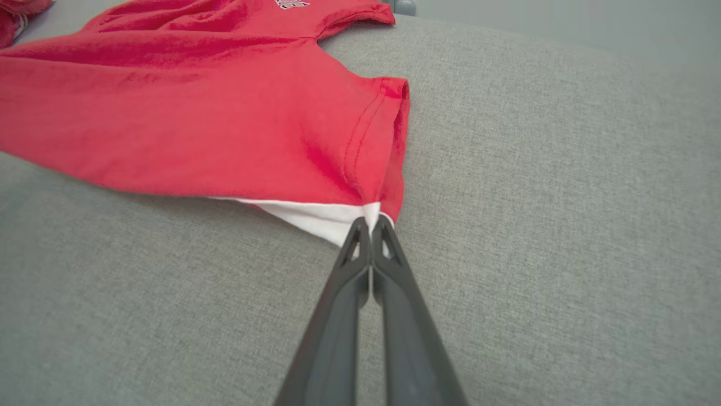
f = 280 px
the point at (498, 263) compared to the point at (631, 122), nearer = the point at (498, 263)
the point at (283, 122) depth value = 7.3 in
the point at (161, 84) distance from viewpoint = 8.5 in
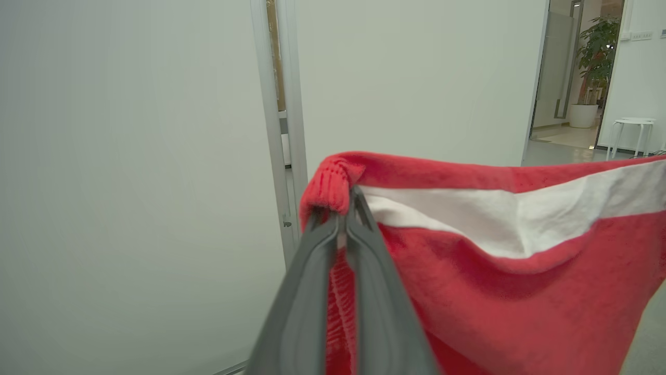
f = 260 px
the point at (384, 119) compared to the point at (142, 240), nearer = the point at (142, 240)
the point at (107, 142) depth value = 18.4 in
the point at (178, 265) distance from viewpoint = 22.7 in
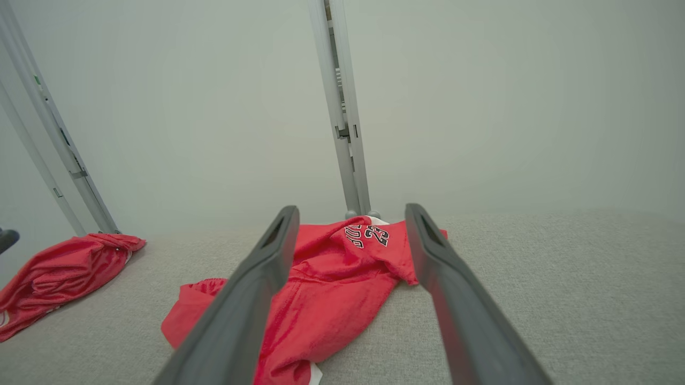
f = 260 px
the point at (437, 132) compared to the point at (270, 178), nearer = the point at (437, 132)
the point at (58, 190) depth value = 35.5 in
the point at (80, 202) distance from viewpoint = 38.1 in
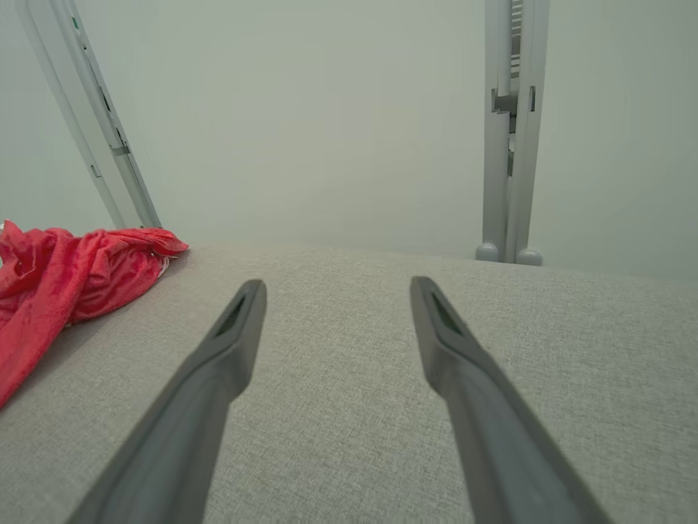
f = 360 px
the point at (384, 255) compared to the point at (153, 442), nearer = the point at (153, 442)
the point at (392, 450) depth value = 7.8 in
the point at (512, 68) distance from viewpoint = 21.3 in
